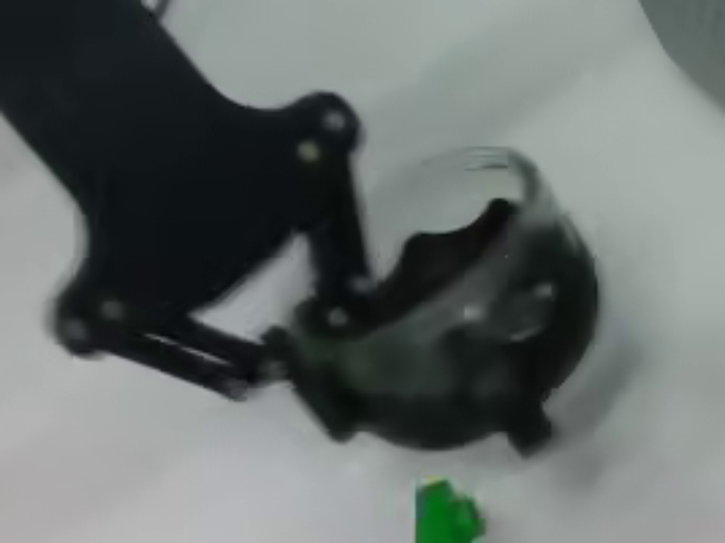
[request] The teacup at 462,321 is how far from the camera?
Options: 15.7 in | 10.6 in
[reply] 15.7 in
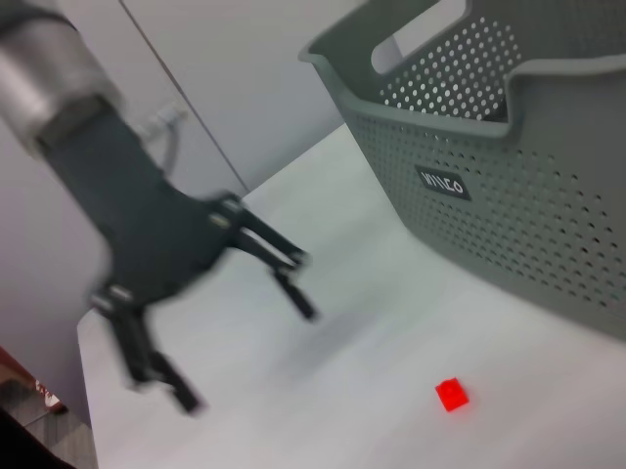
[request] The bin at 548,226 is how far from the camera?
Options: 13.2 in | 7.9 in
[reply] 13.2 in
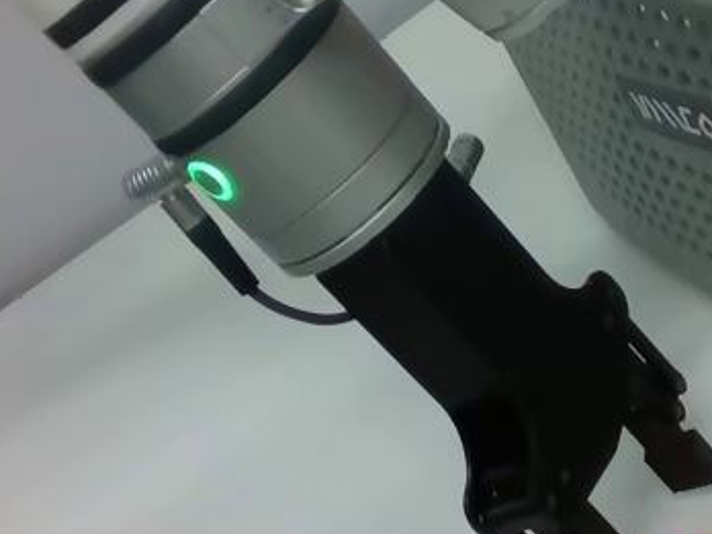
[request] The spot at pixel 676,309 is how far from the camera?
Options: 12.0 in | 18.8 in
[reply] 18.8 in
